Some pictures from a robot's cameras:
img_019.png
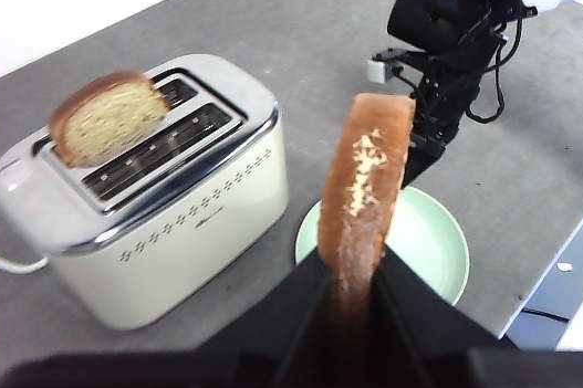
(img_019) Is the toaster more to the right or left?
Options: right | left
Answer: left
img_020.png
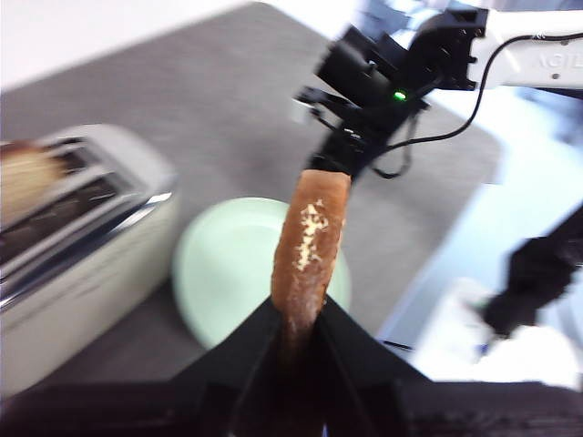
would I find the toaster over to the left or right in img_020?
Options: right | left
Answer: left
